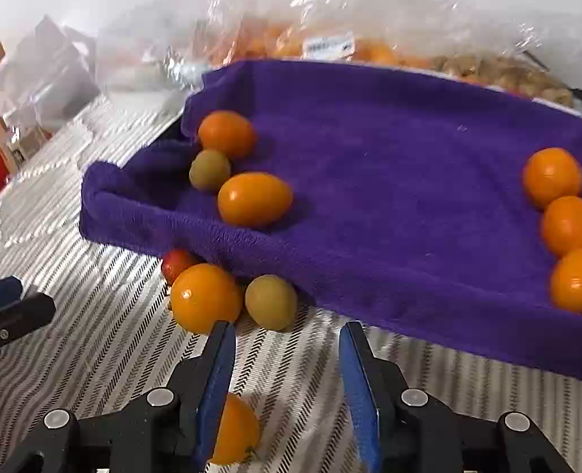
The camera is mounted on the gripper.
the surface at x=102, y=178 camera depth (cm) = 19.4
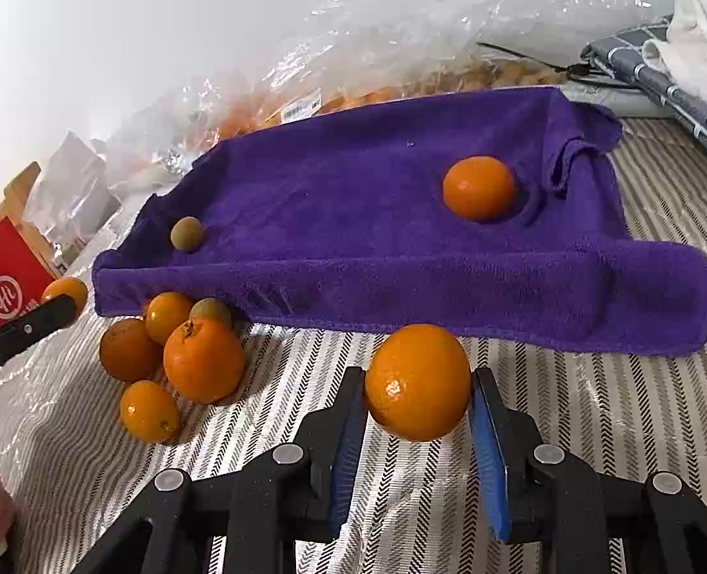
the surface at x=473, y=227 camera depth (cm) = 20.3
